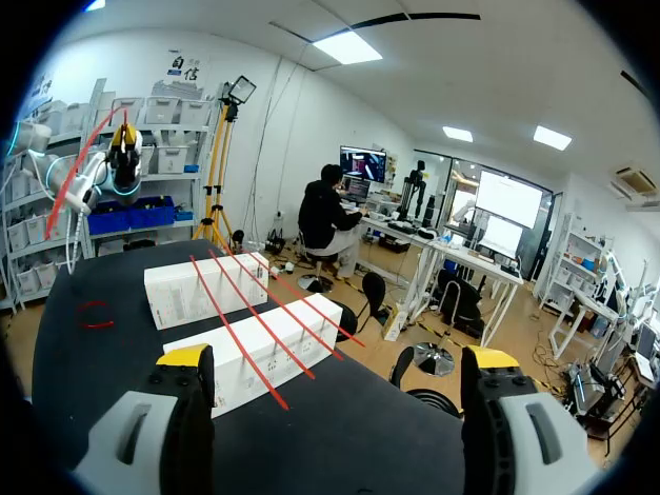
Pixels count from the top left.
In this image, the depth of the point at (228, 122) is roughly 172 centimetres.
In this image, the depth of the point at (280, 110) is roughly 245 centimetres.
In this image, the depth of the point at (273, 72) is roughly 210 centimetres.
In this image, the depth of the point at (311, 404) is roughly 28 centimetres.
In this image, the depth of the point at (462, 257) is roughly 147 centimetres.
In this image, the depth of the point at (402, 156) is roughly 524 centimetres.
